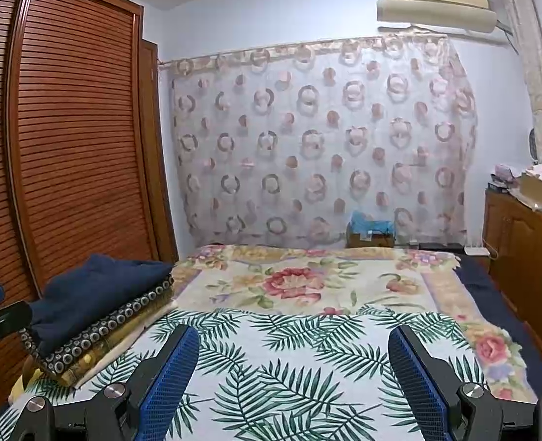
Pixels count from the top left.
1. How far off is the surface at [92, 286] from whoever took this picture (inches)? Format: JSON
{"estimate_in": 20.5}
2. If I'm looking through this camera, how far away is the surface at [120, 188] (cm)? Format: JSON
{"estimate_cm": 131.9}
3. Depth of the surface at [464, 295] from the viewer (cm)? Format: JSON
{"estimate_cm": 96.3}
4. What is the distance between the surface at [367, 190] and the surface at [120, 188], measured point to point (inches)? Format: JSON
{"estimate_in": 63.2}
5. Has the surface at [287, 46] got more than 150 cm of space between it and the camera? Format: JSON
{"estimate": true}
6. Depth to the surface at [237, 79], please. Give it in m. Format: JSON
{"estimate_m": 2.220}
